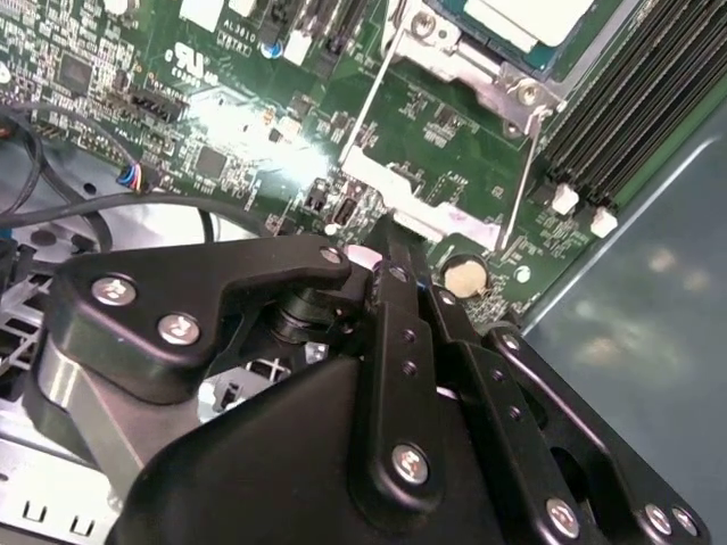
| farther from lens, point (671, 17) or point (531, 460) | point (671, 17) |
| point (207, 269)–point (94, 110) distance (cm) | 14 |
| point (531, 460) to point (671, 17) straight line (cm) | 17 |
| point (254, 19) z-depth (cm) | 16 |
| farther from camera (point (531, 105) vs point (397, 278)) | point (531, 105) |
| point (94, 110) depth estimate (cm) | 18 |
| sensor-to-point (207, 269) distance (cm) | 9 |
